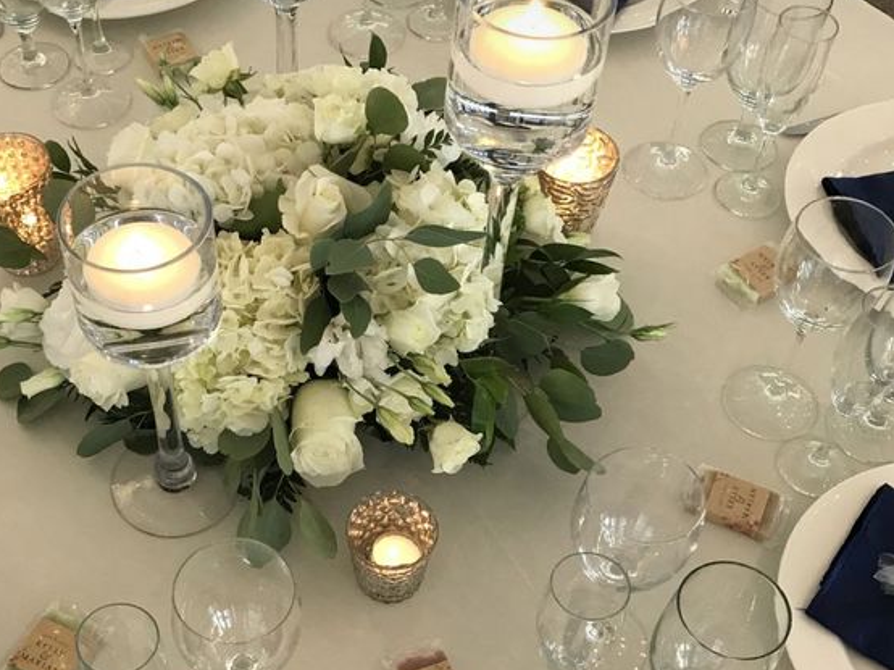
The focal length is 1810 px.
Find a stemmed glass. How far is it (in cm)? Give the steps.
Location: (149, 323)
Edges: (126, 165), (178, 536)
Size in pixels = √((178 - 126)² + (536 - 165)²) = 375 px
True size ≈ 24.3 cm
Depth = focal length · true size / size in pixels = 1810 · 24.3 / 375 = 117.3 cm
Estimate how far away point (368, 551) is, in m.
1.26
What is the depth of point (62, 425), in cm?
137.3
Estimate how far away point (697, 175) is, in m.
1.52
